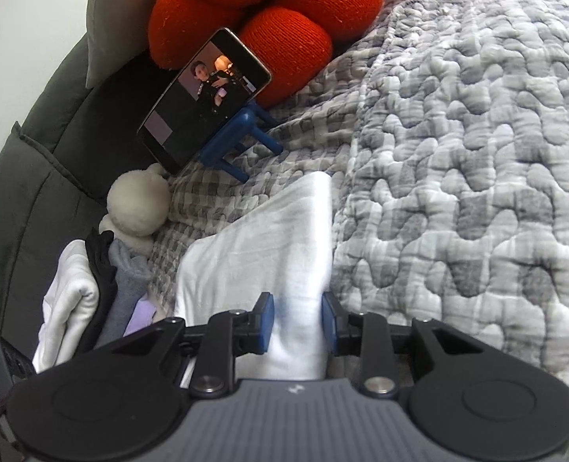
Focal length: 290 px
(1) Which lies at a shorter distance from the camera: pixel (200, 171) or pixel (279, 260)?
Solution: pixel (279, 260)
(2) Is the camera more than 0.11 metres away from pixel (266, 30)? True or false?
Solution: true
(3) How far is pixel (203, 409) from me, looking through this camera in m?
Solution: 0.048 metres
